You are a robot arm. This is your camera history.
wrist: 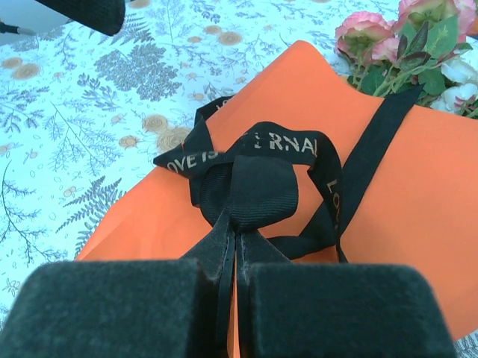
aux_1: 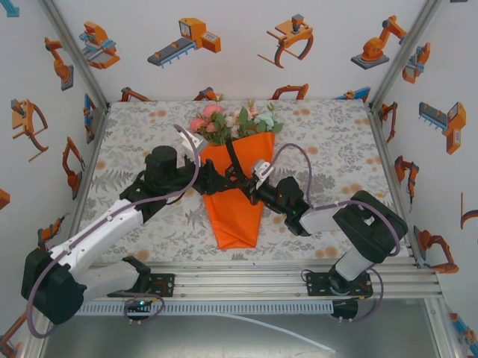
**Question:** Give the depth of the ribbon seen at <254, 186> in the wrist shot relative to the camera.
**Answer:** 11.4 cm.

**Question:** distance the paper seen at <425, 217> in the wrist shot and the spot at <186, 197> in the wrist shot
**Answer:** 17.7 cm.

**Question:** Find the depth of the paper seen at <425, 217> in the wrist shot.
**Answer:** 21.1 cm.

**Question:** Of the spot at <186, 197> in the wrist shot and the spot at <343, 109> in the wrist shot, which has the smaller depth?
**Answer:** The spot at <186, 197> in the wrist shot.

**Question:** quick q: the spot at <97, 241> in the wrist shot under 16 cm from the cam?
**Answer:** No.

